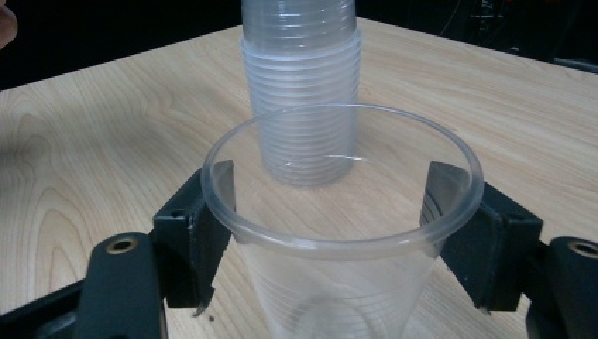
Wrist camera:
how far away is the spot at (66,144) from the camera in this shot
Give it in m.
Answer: About 0.27 metres
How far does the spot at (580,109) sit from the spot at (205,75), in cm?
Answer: About 38 centimetres
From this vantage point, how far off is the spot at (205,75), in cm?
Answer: About 37 centimetres
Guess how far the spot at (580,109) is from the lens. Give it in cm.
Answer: About 27 centimetres
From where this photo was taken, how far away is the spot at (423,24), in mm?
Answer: About 1289 millimetres
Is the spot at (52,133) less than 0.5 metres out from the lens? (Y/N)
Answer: Y
